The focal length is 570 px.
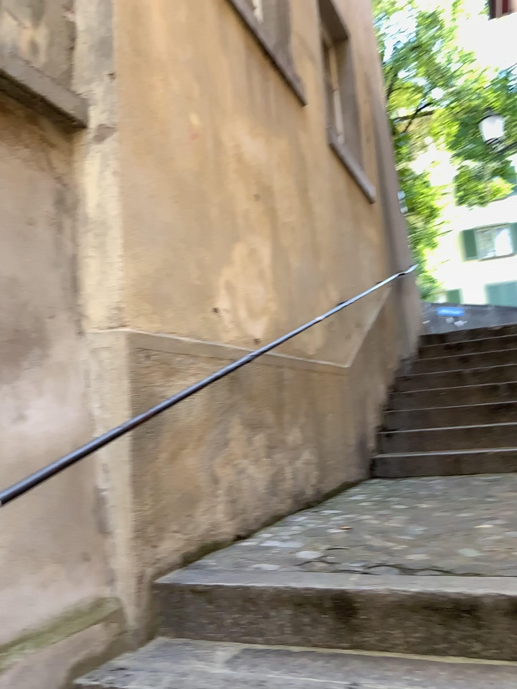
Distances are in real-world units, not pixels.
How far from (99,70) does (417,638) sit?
201 cm

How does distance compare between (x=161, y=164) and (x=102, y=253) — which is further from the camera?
(x=161, y=164)

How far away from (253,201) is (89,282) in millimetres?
1277

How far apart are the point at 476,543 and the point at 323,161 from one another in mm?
3132

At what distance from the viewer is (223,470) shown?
7.11ft

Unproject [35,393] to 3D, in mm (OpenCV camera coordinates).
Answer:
(-623, 140, 1596)

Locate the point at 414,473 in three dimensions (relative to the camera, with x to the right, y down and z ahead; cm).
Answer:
(101, 85, 374)

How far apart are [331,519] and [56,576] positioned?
3.98ft

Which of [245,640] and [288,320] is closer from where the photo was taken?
[245,640]

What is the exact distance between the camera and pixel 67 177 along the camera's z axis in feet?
6.23

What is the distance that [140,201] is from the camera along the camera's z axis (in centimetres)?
198

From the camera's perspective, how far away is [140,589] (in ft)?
5.39

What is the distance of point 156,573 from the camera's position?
67.8 inches

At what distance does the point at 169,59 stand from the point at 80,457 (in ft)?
5.54

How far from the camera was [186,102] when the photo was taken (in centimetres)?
239

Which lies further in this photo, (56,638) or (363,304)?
(363,304)

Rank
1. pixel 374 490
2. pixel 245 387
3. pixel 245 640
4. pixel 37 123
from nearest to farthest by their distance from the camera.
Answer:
pixel 245 640 < pixel 37 123 < pixel 245 387 < pixel 374 490

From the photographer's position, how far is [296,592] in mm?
1537

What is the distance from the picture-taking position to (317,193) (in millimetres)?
3955

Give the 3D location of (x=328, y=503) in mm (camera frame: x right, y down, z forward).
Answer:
(338, 789, 2822)

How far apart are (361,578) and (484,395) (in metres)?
3.35

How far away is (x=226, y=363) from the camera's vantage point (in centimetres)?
230

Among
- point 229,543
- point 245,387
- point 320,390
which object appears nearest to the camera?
point 229,543
